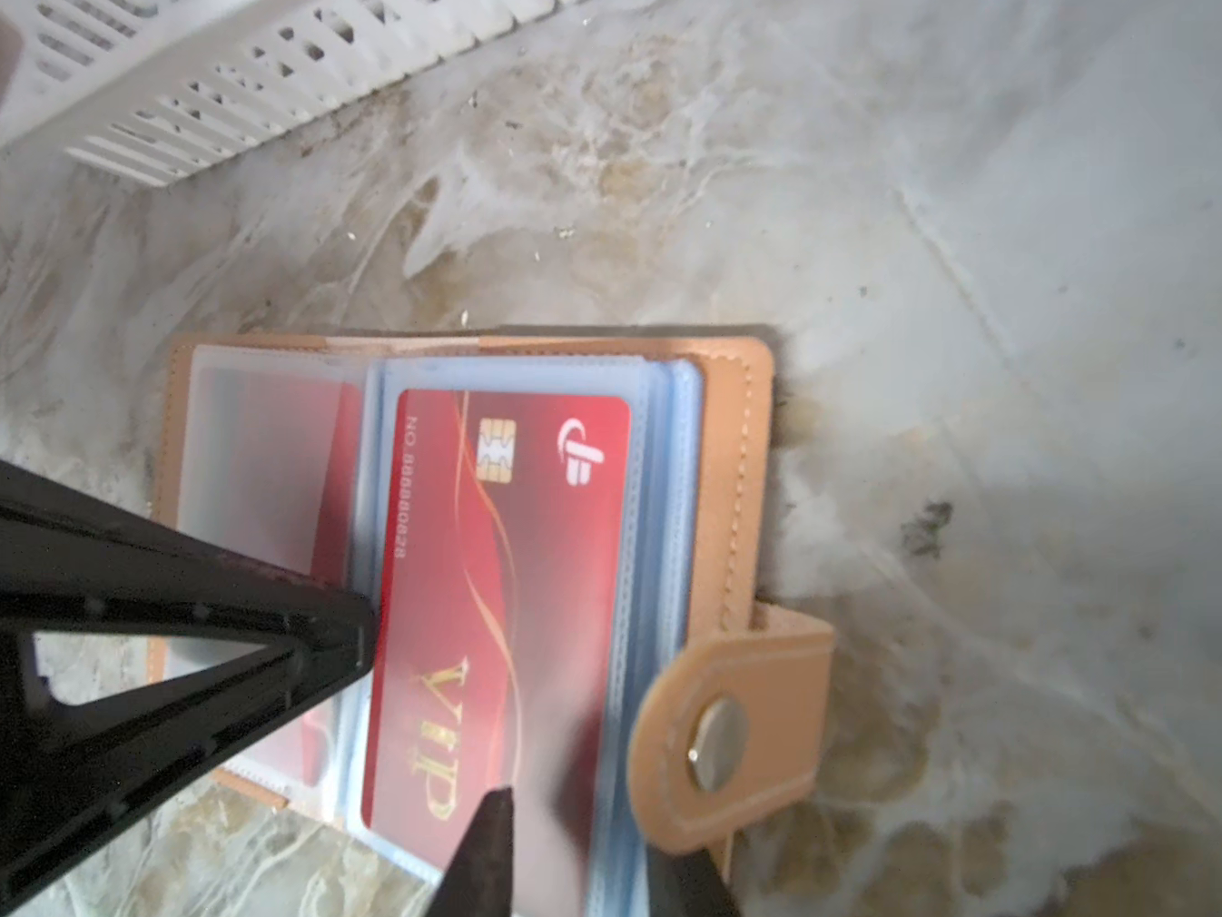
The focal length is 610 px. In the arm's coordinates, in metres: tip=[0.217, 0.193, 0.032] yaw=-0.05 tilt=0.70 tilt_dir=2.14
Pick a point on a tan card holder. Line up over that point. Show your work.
Tan card holder: pixel (693, 756)
Where the gripper would land: (603, 806)
Offset right in the picture ≈ 0.022 m
Offset up in the picture ≈ 0.017 m
Picture right, in the arm's axes = (cos(yaw), sin(yaw)) = (cos(-0.05), sin(-0.05)) = (0.999, -0.050)
Picture up, in the arm's axes = (-sin(yaw), cos(yaw)) = (0.050, 0.999)
Move = offset right * picture right + offset up * picture up = 0.022 * (0.999, -0.050) + 0.017 * (0.050, 0.999) = (0.023, 0.016) m
Goal = tip + move = (0.217, 0.193) + (0.023, 0.016) = (0.240, 0.209) m
Distance to move = sqrt(0.023^2 + 0.016^2) = 0.028 m
Lined up before the move (within 0.02 m)? 0.028 >= 0.02, so no
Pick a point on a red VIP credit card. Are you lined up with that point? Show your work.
Red VIP credit card: pixel (505, 498)
Where the gripper would land: (603, 806)
Offset right in the picture ≈ -0.019 m
Offset up in the picture ≈ 0.048 m
Picture right, in the arm's axes = (cos(yaw), sin(yaw)) = (cos(-0.05), sin(-0.05)) = (0.999, -0.050)
Picture up, in the arm's axes = (-sin(yaw), cos(yaw)) = (0.050, 0.999)
Move = offset right * picture right + offset up * picture up = -0.019 * (0.999, -0.050) + 0.048 * (0.050, 0.999) = (-0.017, 0.049) m
Goal = tip + move = (0.217, 0.193) + (-0.017, 0.049) = (0.200, 0.242) m
Distance to move = sqrt((-0.017)^2 + 0.049^2) = 0.052 m
Lined up (within 0.02 m)? 0.052 >= 0.02, so no
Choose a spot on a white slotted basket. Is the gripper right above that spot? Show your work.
White slotted basket: pixel (196, 41)
Where the gripper would land: (603, 806)
Offset right in the picture ≈ -0.067 m
Offset up in the picture ≈ 0.126 m
Picture right, in the arm's axes = (cos(yaw), sin(yaw)) = (cos(-0.05), sin(-0.05)) = (0.999, -0.050)
Picture up, in the arm's axes = (-sin(yaw), cos(yaw)) = (0.050, 0.999)
Move = offset right * picture right + offset up * picture up = -0.067 * (0.999, -0.050) + 0.126 * (0.050, 0.999) = (-0.061, 0.129) m
Goal = tip + move = (0.217, 0.193) + (-0.061, 0.129) = (0.156, 0.322) m
Distance to move = sqrt((-0.061)^2 + 0.129^2) = 0.143 m
Lined up (within 0.02 m)? 0.143 >= 0.02, so no
